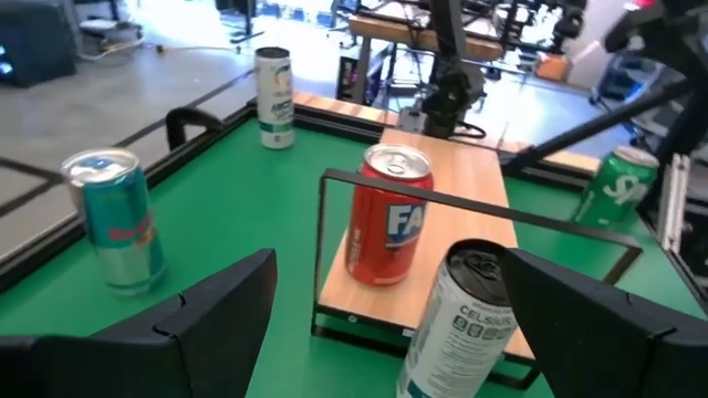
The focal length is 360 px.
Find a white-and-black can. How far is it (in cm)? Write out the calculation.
Position in the image: (465, 322)
Opposite edges: (424, 312), (508, 343)
Span in pixels = √((508 - 424)² + (343 - 312)²) = 90 px
True span ≈ 5.2 cm
Depth = focal length · true span / span in pixels = 360 · 5.2 / 90 = 20.8 cm
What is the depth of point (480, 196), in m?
0.486
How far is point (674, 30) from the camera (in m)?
0.421
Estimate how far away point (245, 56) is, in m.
3.576
